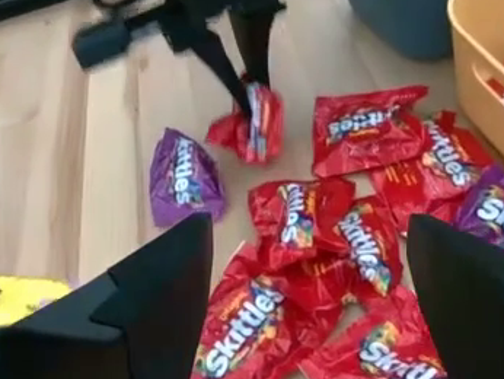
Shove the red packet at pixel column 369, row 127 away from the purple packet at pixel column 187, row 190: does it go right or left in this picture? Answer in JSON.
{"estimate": "right"}
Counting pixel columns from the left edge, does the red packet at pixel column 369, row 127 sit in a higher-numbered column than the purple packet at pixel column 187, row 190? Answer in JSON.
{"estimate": "yes"}
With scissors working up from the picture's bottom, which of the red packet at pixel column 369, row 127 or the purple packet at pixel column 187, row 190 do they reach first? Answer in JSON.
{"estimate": "the purple packet"}
